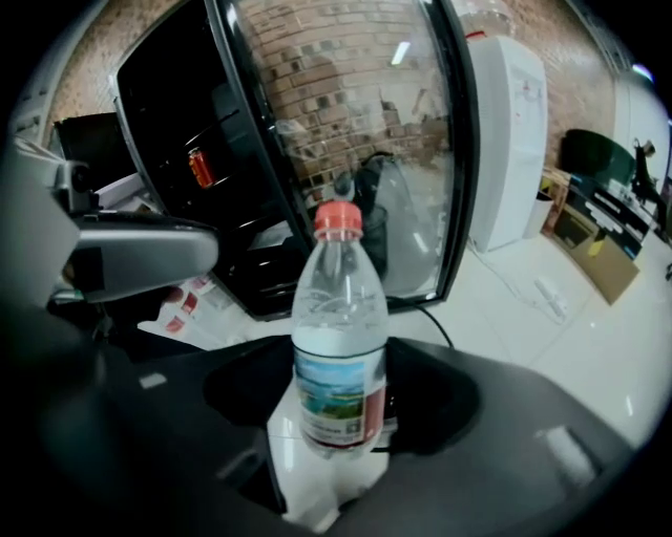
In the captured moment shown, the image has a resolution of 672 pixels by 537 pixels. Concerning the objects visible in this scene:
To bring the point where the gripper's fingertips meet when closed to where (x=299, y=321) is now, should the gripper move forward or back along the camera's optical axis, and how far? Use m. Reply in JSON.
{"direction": "back", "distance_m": 0.027}

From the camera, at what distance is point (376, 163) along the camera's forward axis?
0.852 feet

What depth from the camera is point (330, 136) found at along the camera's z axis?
0.753 ft

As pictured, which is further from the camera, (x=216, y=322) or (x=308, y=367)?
(x=216, y=322)

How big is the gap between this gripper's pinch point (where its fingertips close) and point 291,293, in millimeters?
551

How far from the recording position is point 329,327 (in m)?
0.071

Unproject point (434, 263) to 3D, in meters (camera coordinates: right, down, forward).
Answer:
(0.270, -0.002, 0.403)

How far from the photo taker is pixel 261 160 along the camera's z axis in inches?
8.46

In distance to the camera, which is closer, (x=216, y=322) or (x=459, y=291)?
(x=459, y=291)

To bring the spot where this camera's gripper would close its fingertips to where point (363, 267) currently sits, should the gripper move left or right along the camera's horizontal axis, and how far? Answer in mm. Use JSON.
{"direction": "right", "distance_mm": 21}

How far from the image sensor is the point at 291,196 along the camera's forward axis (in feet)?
0.879

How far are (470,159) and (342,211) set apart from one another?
0.302 meters

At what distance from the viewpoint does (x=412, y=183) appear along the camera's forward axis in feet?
0.913

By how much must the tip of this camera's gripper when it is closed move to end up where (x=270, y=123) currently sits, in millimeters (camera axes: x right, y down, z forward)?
(-99, -278, 84)

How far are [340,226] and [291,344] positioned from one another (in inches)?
2.91

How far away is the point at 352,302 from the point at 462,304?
57.5 cm

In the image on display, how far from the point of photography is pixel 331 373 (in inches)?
2.69

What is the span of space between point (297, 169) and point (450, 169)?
0.948 ft

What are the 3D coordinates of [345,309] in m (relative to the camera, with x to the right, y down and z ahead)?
(0.004, 0.021, 0.072)

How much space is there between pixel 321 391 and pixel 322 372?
0.045ft

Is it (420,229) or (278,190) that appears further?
(420,229)

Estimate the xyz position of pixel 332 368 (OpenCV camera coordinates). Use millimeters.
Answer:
(-2, 50, 68)

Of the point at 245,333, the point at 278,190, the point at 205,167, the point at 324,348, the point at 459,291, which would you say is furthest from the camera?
the point at 245,333

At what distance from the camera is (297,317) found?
0.268ft

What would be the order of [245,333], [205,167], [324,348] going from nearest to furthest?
[324,348] → [205,167] → [245,333]

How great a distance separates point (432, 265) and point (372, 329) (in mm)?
421

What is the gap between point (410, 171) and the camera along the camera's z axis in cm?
26.4
